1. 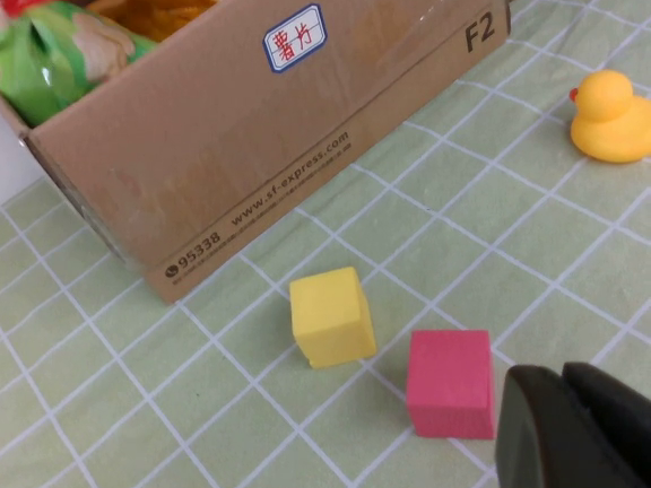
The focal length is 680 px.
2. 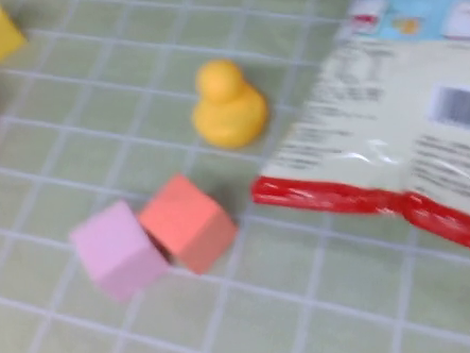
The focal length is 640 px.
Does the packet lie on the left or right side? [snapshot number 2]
right
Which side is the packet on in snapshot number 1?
left
